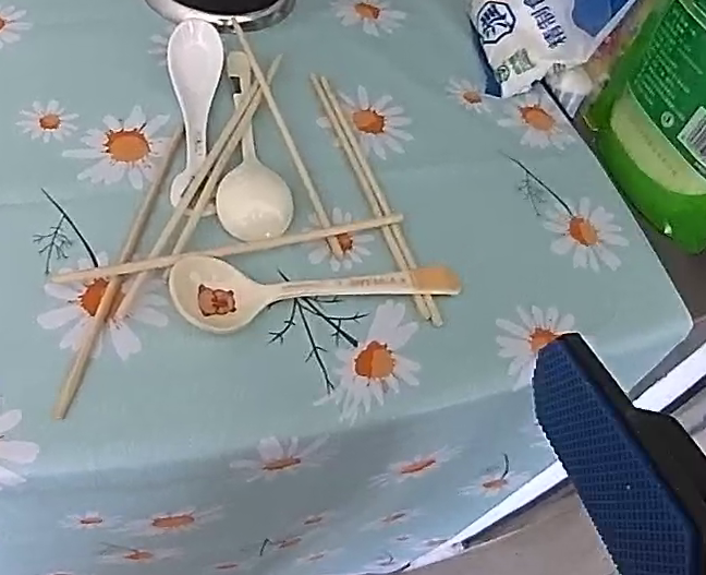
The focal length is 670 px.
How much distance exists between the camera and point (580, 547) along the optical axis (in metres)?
1.22

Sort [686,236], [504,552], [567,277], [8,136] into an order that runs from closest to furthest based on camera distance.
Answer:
[8,136] → [567,277] → [686,236] → [504,552]

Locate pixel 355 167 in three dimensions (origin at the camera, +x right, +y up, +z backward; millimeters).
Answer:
(2, 70, -393)

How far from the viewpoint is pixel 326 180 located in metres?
0.39

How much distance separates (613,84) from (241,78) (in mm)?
269

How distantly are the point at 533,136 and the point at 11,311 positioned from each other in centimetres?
35.3

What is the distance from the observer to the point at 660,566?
0.251ft

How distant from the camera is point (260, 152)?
0.39m

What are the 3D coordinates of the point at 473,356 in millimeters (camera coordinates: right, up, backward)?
(62, -36, -342)

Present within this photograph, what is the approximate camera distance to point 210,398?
29.6cm

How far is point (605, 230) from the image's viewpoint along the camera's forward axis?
1.373ft

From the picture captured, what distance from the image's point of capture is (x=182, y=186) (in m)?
0.35

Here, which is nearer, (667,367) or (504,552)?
(667,367)

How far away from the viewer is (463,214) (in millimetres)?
398

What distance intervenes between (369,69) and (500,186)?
0.416 feet

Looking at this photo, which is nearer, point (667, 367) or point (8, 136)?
point (8, 136)

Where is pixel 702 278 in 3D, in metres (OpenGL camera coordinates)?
(0.238, -0.004, -0.417)

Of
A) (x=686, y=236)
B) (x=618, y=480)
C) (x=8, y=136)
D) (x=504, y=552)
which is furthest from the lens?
(x=504, y=552)

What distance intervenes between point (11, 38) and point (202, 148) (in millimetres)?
170

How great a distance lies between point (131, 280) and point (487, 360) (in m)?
0.18

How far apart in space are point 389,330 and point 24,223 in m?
0.20

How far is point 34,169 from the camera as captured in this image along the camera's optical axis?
0.34 meters

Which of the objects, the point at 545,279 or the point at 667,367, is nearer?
the point at 545,279
